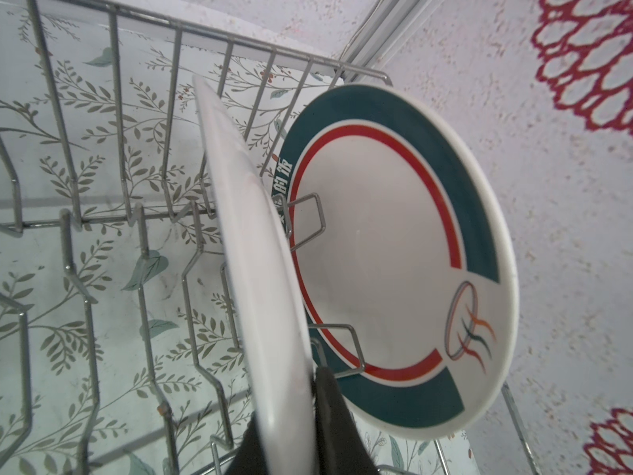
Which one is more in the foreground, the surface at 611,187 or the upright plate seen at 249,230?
The upright plate seen at 249,230.

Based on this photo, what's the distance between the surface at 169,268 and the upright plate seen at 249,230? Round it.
15 centimetres.

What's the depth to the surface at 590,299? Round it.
27 centimetres.

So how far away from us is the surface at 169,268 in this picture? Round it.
19 centimetres.

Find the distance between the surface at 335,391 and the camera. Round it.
8 centimetres.

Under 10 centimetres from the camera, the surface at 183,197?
No.

